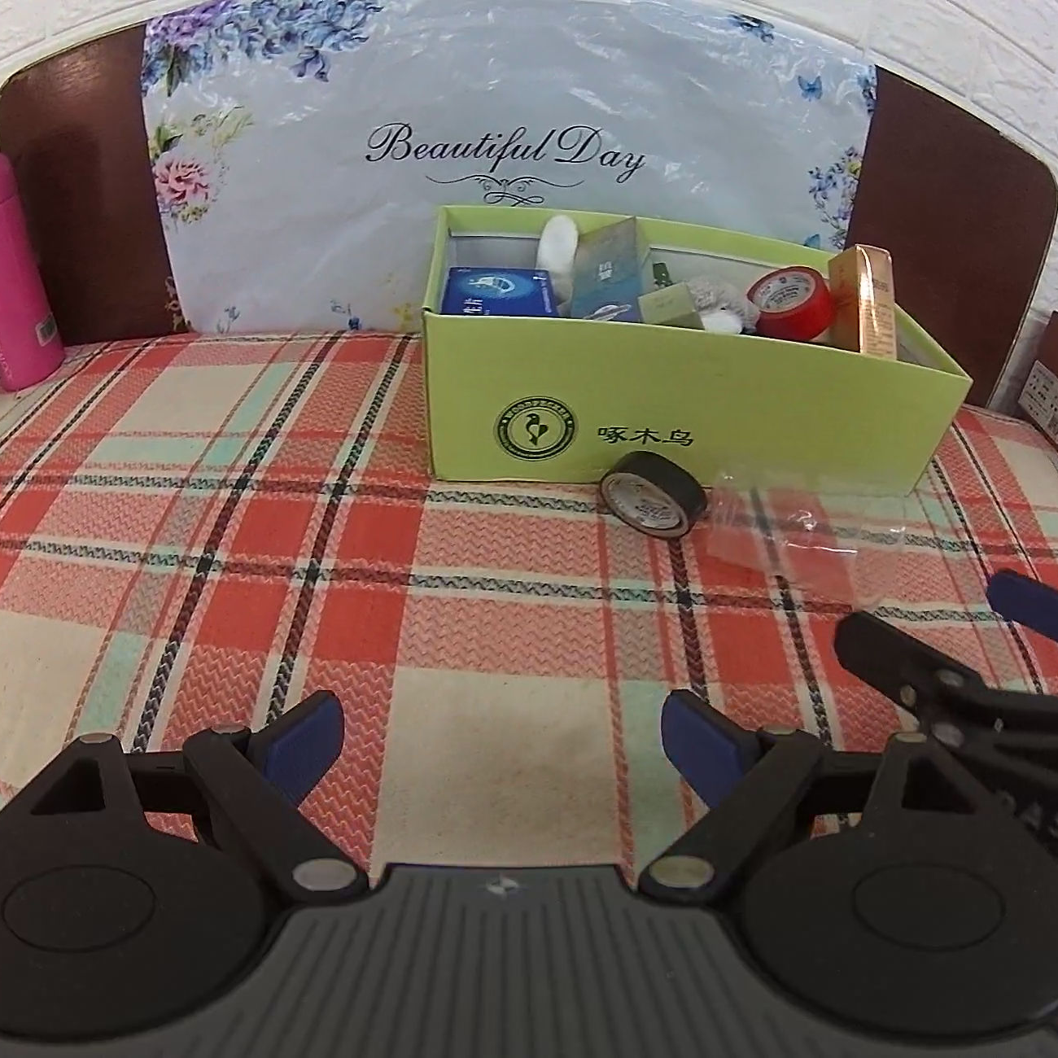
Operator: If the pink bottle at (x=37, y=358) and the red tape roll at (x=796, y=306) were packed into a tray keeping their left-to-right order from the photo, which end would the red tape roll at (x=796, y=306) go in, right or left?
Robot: Right
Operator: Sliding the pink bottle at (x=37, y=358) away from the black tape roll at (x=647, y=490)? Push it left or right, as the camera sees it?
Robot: Left
